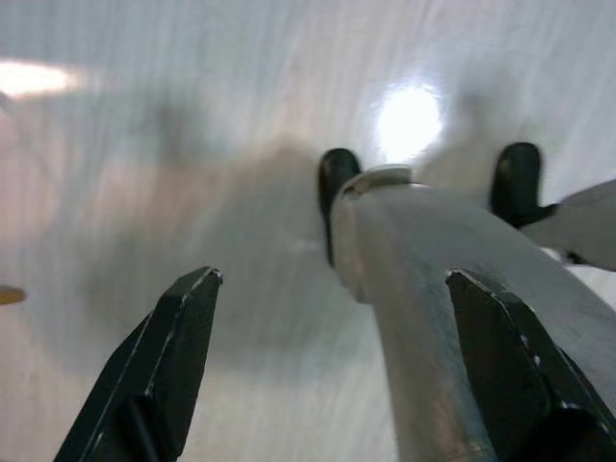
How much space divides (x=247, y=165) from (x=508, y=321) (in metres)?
0.53

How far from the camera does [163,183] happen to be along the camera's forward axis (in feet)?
1.95

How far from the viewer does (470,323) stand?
98 millimetres

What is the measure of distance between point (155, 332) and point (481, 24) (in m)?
0.61

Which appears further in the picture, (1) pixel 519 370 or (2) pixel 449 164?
(2) pixel 449 164

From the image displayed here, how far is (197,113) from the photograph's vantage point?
0.57 m

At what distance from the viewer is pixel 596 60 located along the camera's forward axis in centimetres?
54.5

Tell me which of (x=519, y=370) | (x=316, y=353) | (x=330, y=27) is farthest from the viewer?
(x=316, y=353)

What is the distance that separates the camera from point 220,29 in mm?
536

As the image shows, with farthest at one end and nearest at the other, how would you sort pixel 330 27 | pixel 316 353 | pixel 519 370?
1. pixel 316 353
2. pixel 330 27
3. pixel 519 370

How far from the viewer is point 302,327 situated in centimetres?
65.8

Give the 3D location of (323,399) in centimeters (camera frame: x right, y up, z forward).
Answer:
(2.4, -30.4, 70.0)

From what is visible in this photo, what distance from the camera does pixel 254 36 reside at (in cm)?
53.8

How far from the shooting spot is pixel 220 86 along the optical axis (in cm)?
55.6

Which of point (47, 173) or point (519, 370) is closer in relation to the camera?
point (519, 370)

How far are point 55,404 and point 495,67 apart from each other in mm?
936

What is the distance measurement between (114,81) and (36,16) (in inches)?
4.99

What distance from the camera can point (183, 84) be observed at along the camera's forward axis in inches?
21.89

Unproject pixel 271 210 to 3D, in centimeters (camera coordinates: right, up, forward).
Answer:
(-5.9, 3.1, 60.2)

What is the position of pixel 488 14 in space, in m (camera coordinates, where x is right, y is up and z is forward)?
(0.243, 0.294, 0.531)

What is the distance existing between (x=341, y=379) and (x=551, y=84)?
1.863ft

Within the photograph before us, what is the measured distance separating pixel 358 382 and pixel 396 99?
47.4 centimetres

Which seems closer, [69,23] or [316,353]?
[69,23]
